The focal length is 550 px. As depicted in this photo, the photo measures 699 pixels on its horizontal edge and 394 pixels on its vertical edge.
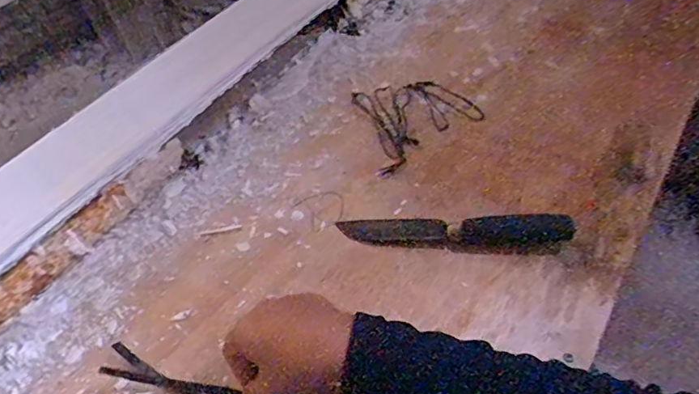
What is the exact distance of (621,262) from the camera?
19.52 inches

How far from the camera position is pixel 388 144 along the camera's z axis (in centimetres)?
62.8

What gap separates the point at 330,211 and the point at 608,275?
263 millimetres

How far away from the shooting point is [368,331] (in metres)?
0.391

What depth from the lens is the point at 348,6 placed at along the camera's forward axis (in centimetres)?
80.2

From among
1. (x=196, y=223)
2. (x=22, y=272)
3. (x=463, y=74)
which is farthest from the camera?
(x=463, y=74)

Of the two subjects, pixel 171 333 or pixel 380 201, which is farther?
pixel 380 201

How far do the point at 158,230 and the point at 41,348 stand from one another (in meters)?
0.149

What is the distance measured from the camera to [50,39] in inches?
84.01

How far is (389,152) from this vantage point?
621 millimetres

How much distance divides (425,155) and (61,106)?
199.1cm

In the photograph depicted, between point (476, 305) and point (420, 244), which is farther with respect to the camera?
point (420, 244)

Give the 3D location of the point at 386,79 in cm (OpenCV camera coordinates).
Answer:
(4.7, -15.1, 71.4)

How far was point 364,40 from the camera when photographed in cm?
78.2

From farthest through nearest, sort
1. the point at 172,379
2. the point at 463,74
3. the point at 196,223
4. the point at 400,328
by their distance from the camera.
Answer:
the point at 463,74, the point at 196,223, the point at 172,379, the point at 400,328

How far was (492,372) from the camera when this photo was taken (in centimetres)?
39.0

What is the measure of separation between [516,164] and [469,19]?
31.9cm

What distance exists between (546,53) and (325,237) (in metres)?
0.407

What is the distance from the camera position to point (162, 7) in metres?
2.107

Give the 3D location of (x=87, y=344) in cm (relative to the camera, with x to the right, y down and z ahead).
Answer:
(-23.0, 12.9, 47.6)

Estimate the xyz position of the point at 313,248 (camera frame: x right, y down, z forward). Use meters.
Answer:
(-0.035, 0.050, 0.536)

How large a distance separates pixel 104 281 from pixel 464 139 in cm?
40.8

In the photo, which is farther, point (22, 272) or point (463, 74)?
point (463, 74)
